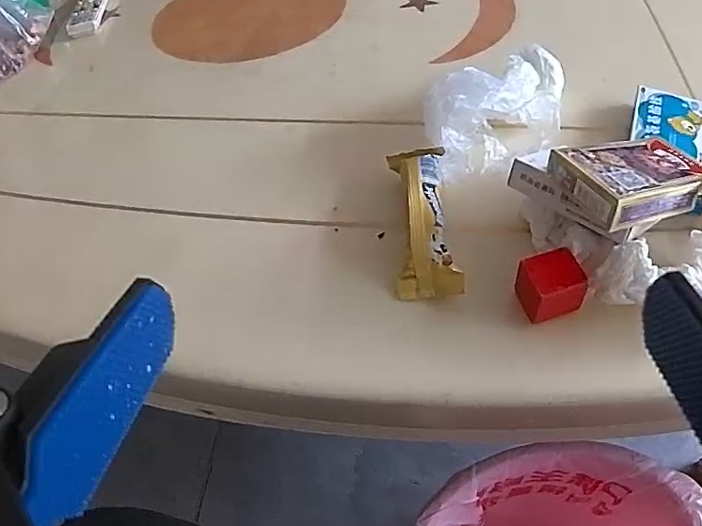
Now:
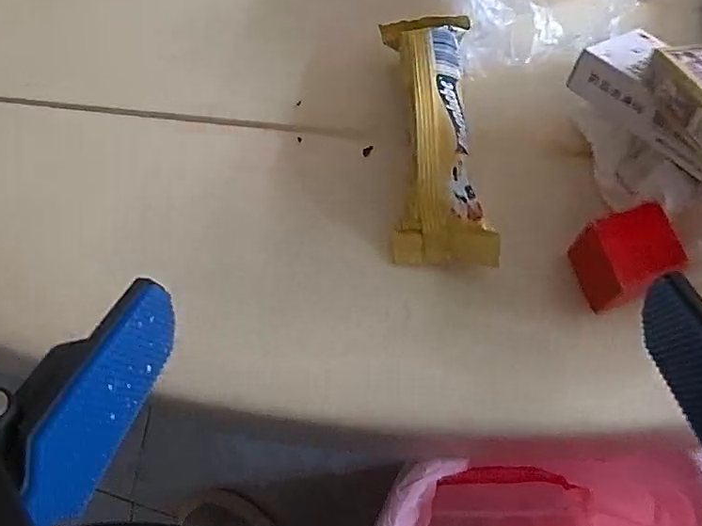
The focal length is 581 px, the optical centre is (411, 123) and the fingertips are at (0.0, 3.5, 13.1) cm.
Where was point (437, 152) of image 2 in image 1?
[423, 227]
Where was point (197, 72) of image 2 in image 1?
[256, 191]
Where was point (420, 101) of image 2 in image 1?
[411, 199]
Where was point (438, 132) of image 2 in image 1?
[423, 215]
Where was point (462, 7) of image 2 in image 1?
[438, 141]
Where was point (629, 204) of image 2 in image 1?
[547, 250]
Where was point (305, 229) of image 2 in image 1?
[339, 281]
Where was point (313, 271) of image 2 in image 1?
[345, 305]
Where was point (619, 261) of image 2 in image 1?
[541, 284]
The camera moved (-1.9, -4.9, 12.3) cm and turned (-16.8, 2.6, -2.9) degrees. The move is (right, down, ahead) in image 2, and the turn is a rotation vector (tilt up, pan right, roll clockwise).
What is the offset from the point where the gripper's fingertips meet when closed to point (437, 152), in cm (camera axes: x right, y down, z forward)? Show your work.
Match in image 1: (423, 227)
Lens distortion: small
With the camera's turn undone = (423, 227) rotated by (16.8, -2.6, 2.9) degrees = (396, 55)
Shift in y = 55 - 152 = -97 px
Pixels from centre = 55 - 123 = -68 px
Depth = (focal length * move down - pixels from centre * move ahead) / shift = (581 * (-4.9) - (-68) * 12.3) / (-97) = (-2846.9 - (-836.4)) / (-97) = -2010.5 / (-97) = 20.7 cm
Right of the camera = (x - centre x) * depth / focal length = (437 - 411) * 20.7 / 581 = 0.9 cm
Down from the camera = (y - centre y) * depth / focal length = (152 - 123) * 20.7 / 581 = 1.0 cm
From the fingertips = (right, down, depth) - fingertips = (0.9, 1.0, 20.7) - (0.0, 3.5, 13.1) = (0.9, -2.5, 7.6) cm
Between the fingers? no
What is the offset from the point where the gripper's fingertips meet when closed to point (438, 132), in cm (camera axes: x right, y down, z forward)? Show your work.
Match in image 1: (423, 215)
Lens distortion: small
With the camera's turn undone = (423, 215) rotated by (16.8, -2.6, 2.9) degrees = (396, 43)
Shift in y = 43 - 132 = -89 px
Pixels from centre = 43 - 123 = -80 px
Depth = (focal length * move down - pixels from centre * move ahead) / shift = (581 * (-4.9) - (-80) * 12.3) / (-89) = (-2846.9 - (-984)) / (-89) = -1862.9 / (-89) = 20.9 cm
Right of the camera = (x - centre x) * depth / focal length = (438 - 411) * 20.9 / 581 = 1.0 cm
Down from the camera = (y - centre y) * depth / focal length = (132 - 123) * 20.9 / 581 = 0.3 cm
From the fingertips = (right, down, depth) - fingertips = (1.0, 0.3, 20.9) - (0.0, 3.5, 13.1) = (1.0, -3.2, 7.8) cm
Between the fingers? no
